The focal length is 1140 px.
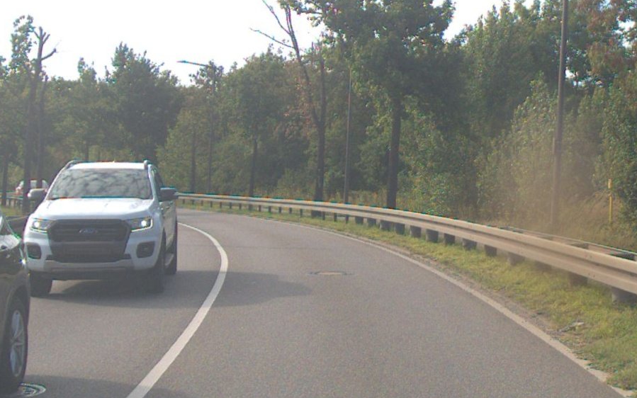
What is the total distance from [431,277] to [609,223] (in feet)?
26.8

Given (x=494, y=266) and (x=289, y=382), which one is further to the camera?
(x=494, y=266)

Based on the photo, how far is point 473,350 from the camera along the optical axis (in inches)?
409

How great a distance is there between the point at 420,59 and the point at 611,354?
2313 centimetres

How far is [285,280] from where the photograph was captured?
59.0 ft

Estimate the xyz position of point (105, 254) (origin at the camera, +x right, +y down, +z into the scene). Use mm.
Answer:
(-2854, 715, 15791)

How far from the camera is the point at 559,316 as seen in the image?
12.0 meters

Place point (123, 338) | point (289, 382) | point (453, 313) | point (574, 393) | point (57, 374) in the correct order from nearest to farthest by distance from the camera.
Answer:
point (574, 393) → point (289, 382) → point (57, 374) → point (123, 338) → point (453, 313)

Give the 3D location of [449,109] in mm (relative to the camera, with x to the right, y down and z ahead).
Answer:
(3770, -2464, 32665)

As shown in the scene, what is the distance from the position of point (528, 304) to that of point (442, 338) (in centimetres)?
276

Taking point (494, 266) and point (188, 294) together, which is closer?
point (188, 294)

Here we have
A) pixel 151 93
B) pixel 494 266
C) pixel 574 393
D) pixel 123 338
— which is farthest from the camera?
pixel 151 93

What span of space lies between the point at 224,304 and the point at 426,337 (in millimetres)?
4189

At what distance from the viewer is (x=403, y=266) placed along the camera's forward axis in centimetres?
2042

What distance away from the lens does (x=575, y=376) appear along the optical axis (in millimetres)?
8865

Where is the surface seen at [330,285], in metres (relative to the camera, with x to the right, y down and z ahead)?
(0.18, 1.22, 17.11)

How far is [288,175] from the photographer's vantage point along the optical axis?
80.5 m

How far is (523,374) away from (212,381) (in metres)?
2.46

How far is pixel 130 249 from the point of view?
15737 millimetres

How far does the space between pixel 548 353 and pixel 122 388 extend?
3684 mm

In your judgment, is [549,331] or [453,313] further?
[453,313]

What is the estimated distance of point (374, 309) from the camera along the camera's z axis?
13.7 metres

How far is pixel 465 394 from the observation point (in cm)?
833
